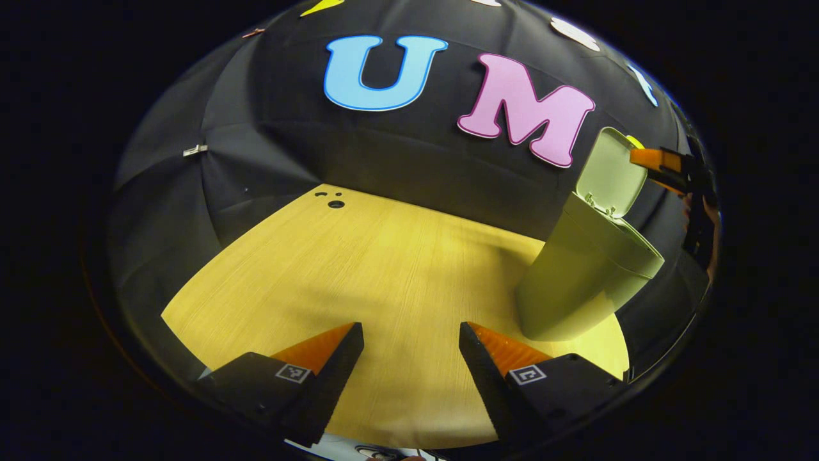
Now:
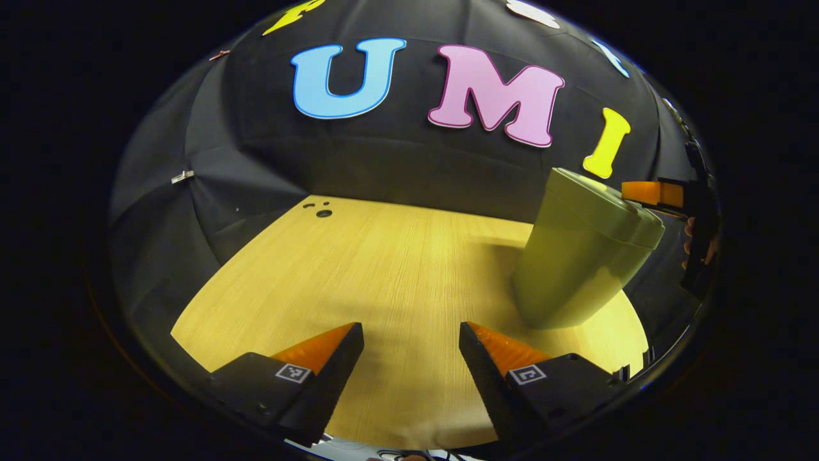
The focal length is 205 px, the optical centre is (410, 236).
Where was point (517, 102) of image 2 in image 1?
[546, 120]
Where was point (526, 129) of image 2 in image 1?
[550, 147]
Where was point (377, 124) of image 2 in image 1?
[405, 122]
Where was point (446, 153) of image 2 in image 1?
[468, 160]
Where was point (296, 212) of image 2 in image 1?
[307, 200]
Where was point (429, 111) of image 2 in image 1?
[459, 117]
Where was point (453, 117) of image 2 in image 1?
[482, 126]
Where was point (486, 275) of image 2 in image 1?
[491, 285]
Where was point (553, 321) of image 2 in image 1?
[549, 334]
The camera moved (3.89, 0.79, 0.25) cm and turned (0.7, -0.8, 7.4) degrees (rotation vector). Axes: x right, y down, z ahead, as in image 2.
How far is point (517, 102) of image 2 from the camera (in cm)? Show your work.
Same point in image 1: (546, 120)
Lens distortion: too large to triangulate
Estimated depth: about 37.4 cm
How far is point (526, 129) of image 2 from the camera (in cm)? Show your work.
Same point in image 1: (550, 147)
Lens distortion: too large to triangulate
Estimated depth: about 41.8 cm
